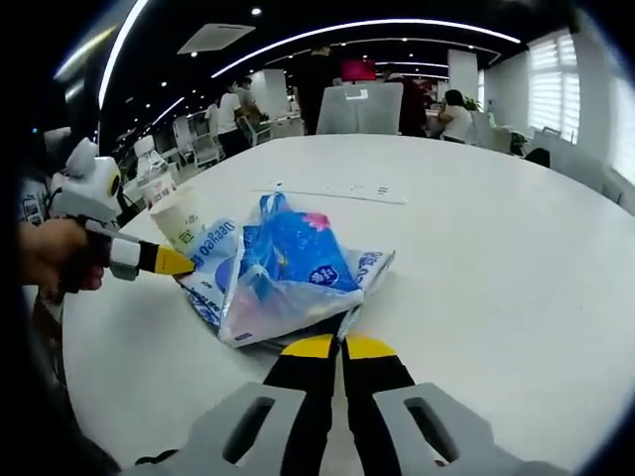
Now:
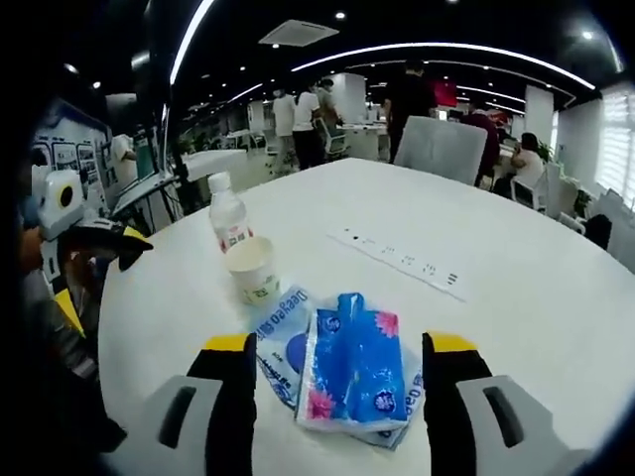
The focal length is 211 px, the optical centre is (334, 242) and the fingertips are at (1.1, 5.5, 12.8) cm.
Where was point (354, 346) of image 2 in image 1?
[277, 232]
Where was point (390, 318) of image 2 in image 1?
[319, 217]
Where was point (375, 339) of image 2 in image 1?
[304, 233]
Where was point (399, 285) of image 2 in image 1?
[328, 204]
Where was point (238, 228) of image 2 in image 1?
[162, 183]
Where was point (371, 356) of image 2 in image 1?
[300, 244]
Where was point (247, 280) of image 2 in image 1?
[172, 225]
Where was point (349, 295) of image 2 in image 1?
[268, 196]
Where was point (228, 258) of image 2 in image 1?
[154, 209]
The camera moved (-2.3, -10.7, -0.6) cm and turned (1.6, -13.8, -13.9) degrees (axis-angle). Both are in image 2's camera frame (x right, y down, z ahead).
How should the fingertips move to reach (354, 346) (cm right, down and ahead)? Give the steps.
Same point in image 1: (277, 232)
Lens distortion: too large to triangulate
Depth ≈ 19.3 cm
Right of the camera ≈ 2.0 cm
Down from the camera ≈ 10.5 cm
Offset = (right, down, depth) - fingertips = (2.0, 10.5, 19.3) - (1.1, 5.5, 12.8) = (0.9, 5.0, 6.5) cm
Between the fingers? no
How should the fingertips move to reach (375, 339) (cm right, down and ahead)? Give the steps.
Same point in image 1: (304, 233)
Lens distortion: too large to triangulate
Depth ≈ 20.0 cm
Right of the camera ≈ 4.2 cm
Down from the camera ≈ 10.1 cm
Offset = (right, down, depth) - fingertips = (4.2, 10.1, 20.0) - (1.1, 5.5, 12.8) = (3.1, 4.6, 7.2) cm
Between the fingers? no
